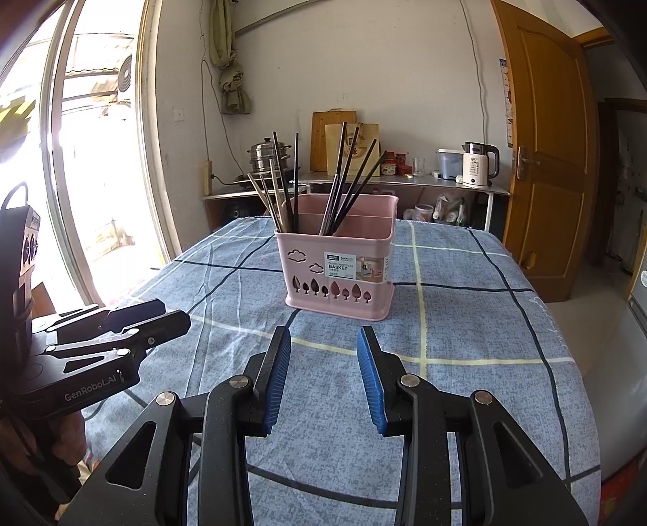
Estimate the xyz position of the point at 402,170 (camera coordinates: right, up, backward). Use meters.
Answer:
(0.506, 0.629, -1.407)

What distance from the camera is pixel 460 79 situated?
1.07 metres

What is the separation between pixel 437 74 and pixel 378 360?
1822 millimetres

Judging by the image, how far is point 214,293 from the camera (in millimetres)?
390

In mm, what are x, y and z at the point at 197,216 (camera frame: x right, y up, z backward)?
(-811, 363, -1456)

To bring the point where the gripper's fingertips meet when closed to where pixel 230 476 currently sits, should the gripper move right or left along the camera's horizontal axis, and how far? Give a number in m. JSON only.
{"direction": "left", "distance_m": 0.022}

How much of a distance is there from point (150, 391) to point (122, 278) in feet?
8.91

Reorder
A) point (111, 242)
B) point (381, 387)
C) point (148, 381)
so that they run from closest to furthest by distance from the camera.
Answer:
point (381, 387), point (148, 381), point (111, 242)

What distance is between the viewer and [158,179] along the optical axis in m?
1.17

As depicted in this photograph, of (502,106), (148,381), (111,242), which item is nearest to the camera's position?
(148,381)

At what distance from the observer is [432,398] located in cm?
6.6

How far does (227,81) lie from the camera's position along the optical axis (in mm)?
1311

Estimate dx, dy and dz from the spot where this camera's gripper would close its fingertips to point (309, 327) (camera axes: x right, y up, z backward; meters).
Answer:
(-0.016, -0.032, -0.174)

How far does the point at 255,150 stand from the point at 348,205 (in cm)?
136.4

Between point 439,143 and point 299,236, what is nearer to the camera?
point 299,236

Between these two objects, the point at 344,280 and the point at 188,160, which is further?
the point at 188,160

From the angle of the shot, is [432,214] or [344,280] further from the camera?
[432,214]

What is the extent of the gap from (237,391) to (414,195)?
170.3 cm

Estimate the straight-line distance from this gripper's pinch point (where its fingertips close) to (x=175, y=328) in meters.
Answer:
0.10

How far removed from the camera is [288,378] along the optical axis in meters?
0.24

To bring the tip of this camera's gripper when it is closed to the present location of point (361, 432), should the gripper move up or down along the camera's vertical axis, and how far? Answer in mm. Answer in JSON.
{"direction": "down", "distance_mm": 100}

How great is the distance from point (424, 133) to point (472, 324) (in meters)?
1.52

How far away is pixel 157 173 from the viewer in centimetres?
114.9

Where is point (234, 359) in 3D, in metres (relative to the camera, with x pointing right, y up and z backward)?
(-0.101, -0.101, -0.263)

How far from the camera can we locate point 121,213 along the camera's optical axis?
8.959 ft

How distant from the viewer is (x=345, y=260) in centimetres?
28.8

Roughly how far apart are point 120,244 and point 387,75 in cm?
419.6
